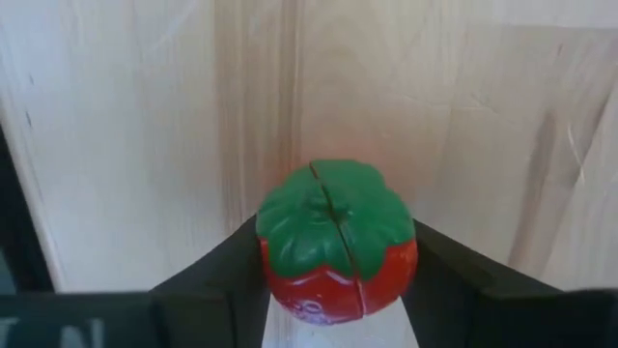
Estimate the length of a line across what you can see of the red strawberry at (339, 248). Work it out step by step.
True size ~ 4.0 cm
Edges: (320, 159), (354, 319)
Size in pixels = sqrt((354 - 320)**2 + (319 - 159)**2) = 164 px
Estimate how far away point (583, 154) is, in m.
0.104
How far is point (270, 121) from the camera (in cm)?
10.1
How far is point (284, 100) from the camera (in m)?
0.099
